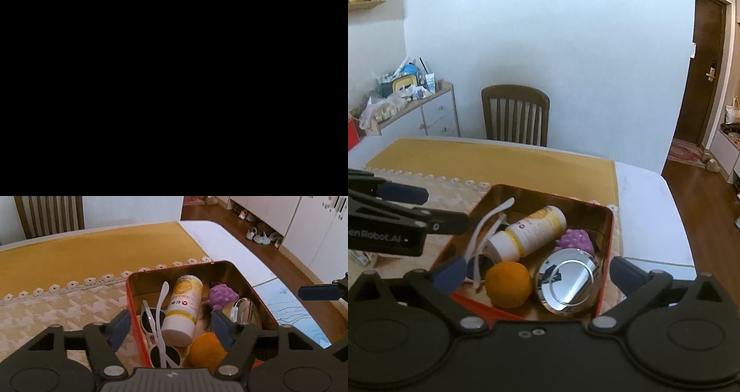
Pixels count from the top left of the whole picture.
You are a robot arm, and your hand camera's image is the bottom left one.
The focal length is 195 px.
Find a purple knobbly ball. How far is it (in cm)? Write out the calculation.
Position in the image: (222, 295)
Endpoints: (208, 304), (232, 289)
Size in the image = √((232 − 208)² + (304 − 289)²) = 28 px
Actual size ≈ 4.4 cm
Depth = focal length × actual size / size in the image = 195 × 4.4 / 28 = 30.6 cm
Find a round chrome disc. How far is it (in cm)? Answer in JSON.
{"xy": [243, 311], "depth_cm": 25.5}
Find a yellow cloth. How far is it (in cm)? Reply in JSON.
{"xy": [69, 255], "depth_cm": 38.4}
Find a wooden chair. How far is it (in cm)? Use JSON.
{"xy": [48, 205], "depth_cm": 88.6}
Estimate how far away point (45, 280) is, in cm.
32.2
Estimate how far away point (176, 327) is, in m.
0.235
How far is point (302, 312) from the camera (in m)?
0.340
